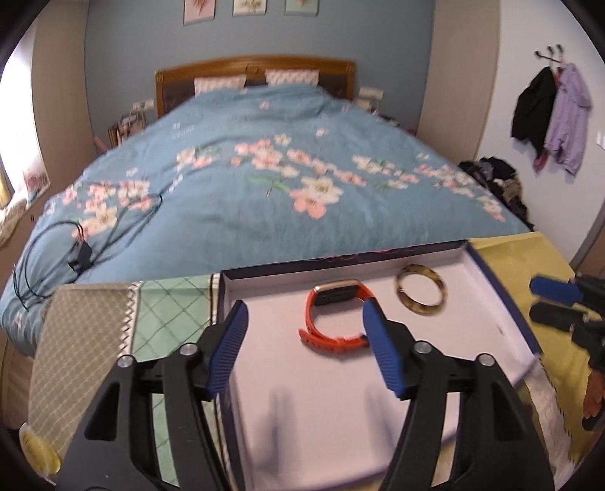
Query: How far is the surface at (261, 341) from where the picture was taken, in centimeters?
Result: 17.8
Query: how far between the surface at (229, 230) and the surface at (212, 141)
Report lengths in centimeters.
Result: 45.0
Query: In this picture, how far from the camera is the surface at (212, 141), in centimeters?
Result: 65.5
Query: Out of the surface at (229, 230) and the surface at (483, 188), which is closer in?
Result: surface at (229, 230)
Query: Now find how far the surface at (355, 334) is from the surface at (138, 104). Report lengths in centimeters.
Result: 251.5
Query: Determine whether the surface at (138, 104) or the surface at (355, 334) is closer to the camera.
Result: surface at (355, 334)
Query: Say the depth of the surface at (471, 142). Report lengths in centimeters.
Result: 148.0
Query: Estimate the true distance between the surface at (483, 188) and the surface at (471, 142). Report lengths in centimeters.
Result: 126.4
